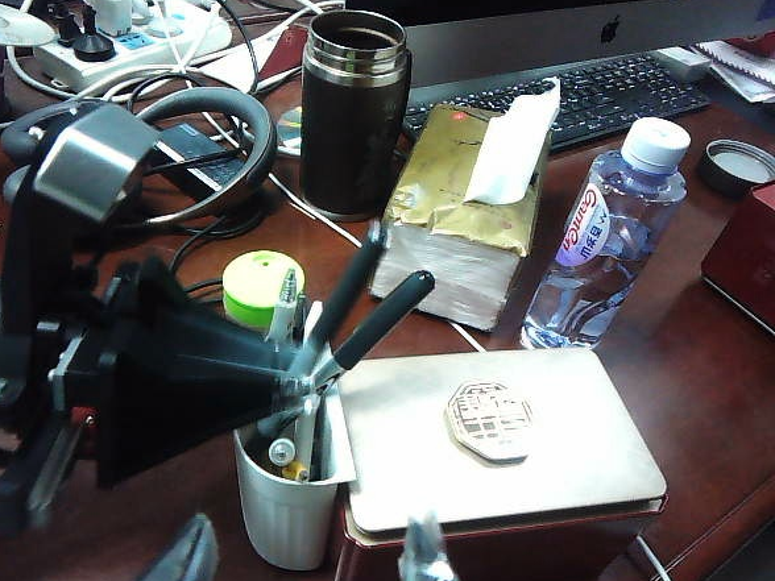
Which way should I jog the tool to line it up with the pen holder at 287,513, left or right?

Easy: left.

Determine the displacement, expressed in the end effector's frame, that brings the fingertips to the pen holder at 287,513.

Move 2.7 cm to the left, 14.5 cm down and 12.0 cm forward.

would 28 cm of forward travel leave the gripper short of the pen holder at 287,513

Nope.

